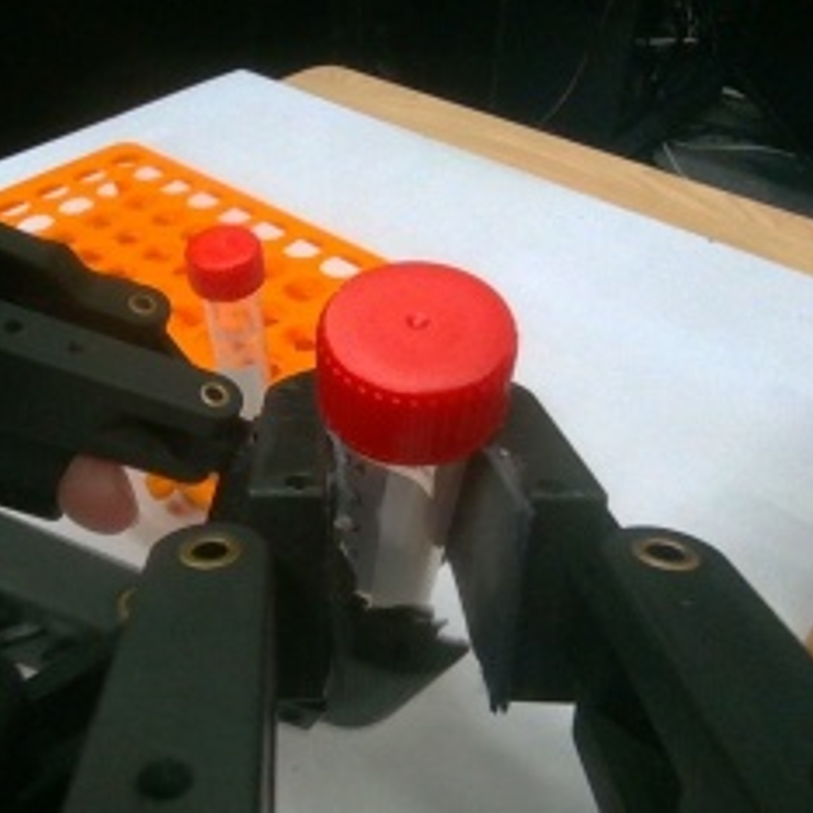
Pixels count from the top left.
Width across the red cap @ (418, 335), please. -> 2.0cm
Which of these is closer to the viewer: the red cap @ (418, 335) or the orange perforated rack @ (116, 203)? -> The red cap
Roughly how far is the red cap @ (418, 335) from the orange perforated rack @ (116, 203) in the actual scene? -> 32.2cm
